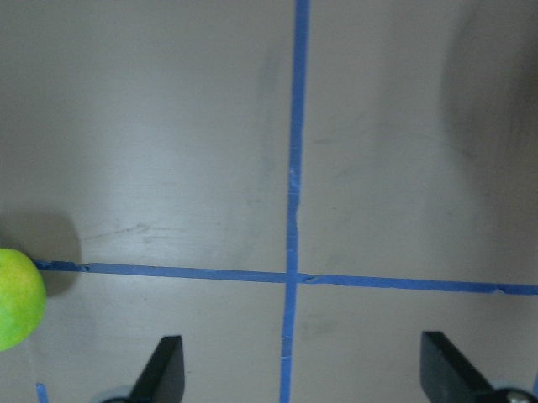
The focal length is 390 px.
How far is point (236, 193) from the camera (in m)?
0.312
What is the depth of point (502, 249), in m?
0.318
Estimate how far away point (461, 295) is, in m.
0.333
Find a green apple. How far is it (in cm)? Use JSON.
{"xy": [23, 295], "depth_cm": 29.8}
